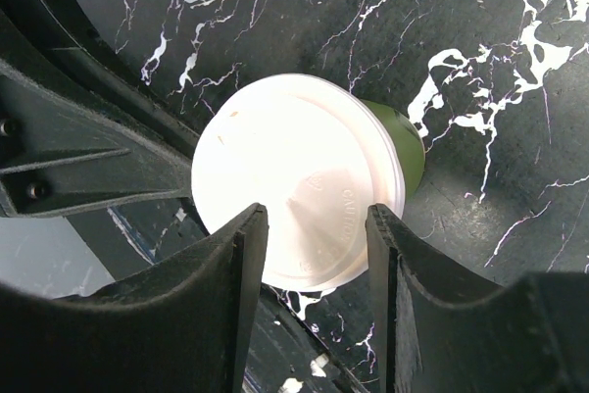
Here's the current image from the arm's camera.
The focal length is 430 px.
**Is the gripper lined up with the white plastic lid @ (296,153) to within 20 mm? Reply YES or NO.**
YES.

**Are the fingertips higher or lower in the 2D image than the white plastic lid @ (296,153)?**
Lower.

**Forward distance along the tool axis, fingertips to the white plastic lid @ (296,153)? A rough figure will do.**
2 cm.

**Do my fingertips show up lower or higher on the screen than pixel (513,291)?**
Higher.

